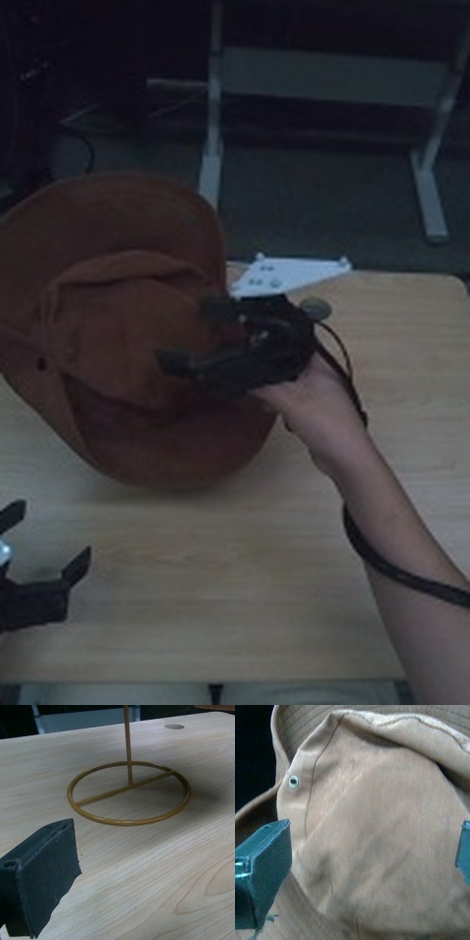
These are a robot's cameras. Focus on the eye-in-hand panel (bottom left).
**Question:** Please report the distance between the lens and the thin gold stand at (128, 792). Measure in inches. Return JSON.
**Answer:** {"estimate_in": 11}

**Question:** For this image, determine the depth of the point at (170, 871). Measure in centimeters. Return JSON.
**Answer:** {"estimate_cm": 17}

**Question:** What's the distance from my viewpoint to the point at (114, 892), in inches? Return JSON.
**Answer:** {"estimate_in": 6}

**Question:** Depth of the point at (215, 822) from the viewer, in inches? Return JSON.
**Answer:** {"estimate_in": 9}

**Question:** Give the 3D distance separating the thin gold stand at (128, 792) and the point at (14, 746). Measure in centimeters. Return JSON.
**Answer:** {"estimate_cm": 28}

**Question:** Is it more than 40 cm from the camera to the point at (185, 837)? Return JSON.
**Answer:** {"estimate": false}

